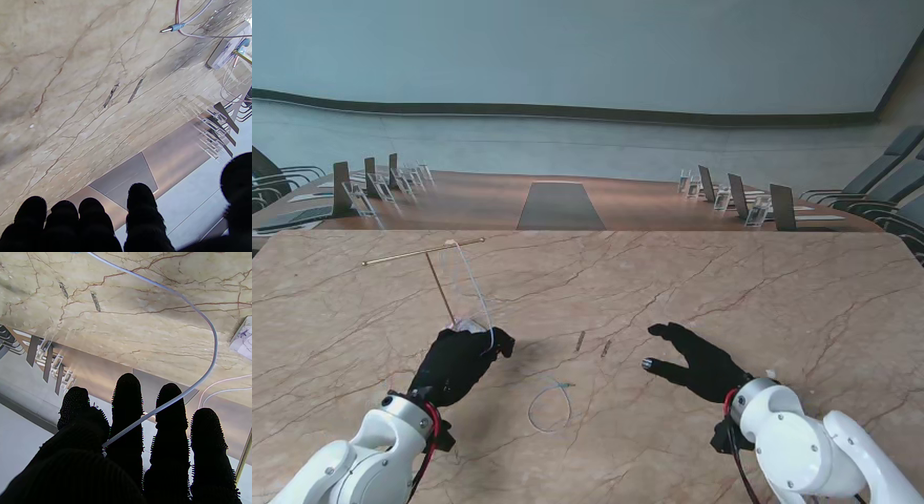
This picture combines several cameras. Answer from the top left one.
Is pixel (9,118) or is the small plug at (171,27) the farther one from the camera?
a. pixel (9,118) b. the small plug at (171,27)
b
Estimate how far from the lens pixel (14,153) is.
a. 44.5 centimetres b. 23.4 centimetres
b
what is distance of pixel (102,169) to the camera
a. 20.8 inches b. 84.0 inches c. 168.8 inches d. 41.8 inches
a
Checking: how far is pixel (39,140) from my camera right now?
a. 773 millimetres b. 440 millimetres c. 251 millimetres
c
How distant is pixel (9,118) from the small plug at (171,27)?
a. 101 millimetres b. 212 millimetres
b
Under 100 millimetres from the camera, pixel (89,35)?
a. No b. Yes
a
